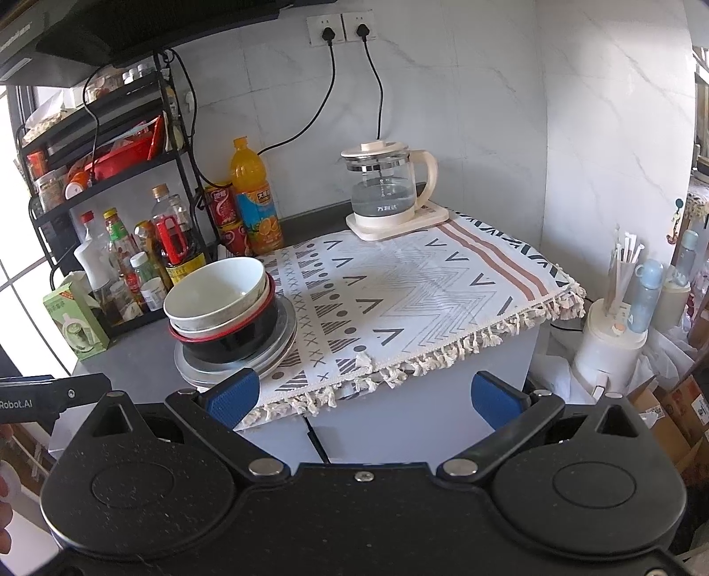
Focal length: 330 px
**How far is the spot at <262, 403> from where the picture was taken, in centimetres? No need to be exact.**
41

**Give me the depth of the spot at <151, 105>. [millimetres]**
533

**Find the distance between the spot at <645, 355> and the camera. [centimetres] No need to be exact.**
72

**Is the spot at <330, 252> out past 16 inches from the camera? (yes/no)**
yes

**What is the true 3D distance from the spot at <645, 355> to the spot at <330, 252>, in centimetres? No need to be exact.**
97

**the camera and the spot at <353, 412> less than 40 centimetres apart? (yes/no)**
no

